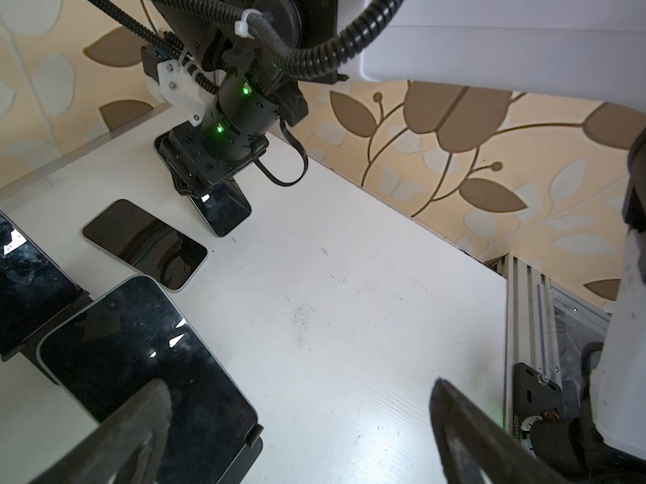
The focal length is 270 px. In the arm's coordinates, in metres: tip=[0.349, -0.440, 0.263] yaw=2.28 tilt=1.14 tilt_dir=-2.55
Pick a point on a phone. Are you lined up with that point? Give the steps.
Phone: pixel (125, 230)
Going straight down, the gripper lands at: (252, 435)
Error right in the image ≈ -0.181 m
Error up in the image ≈ 0.216 m
Image right, in the arm's axes = (cos(yaw), sin(yaw)) = (cos(2.28), sin(2.28)) = (-0.651, 0.759)
Image up, in the arm's axes = (-sin(yaw), cos(yaw)) = (-0.759, -0.651)
Move = error right × image right + error up × image up = -0.181 × (-0.651, 0.759) + 0.216 × (-0.759, -0.651) = (-0.046, -0.278) m
Goal = tip + move = (0.349, -0.440) + (-0.046, -0.278) = (0.303, -0.718) m
Distance to move = √((-0.046)² + (-0.278)²) = 0.282 m
Lined up (within 0.02 m)? 0.282 ≥ 0.02, so no
